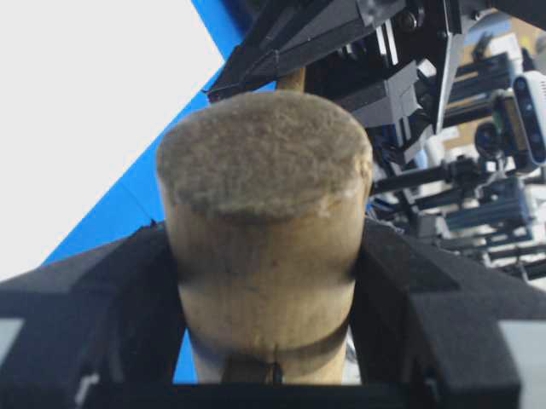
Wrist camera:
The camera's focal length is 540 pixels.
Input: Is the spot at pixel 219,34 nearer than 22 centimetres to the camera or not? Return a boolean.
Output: false
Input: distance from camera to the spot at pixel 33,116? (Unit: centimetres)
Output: 33.9 centimetres
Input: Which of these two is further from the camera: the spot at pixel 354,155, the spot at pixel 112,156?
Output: the spot at pixel 112,156
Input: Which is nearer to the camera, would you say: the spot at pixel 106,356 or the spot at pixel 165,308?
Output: the spot at pixel 106,356
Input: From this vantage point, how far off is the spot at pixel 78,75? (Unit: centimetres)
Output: 37.6 centimetres
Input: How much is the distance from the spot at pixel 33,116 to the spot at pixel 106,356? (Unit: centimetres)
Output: 28.1 centimetres
